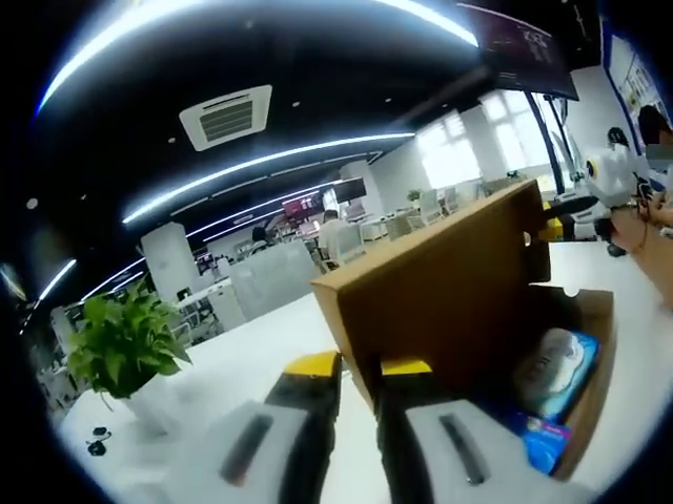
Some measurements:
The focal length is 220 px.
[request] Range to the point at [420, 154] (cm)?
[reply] roughly 499 cm
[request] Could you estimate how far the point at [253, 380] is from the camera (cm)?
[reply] roughly 42 cm
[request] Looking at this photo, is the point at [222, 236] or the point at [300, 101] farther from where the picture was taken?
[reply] the point at [222, 236]
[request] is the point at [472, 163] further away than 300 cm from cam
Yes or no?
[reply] yes
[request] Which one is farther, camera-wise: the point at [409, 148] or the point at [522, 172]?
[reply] the point at [409, 148]
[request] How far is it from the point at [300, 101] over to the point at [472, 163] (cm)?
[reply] roughly 372 cm
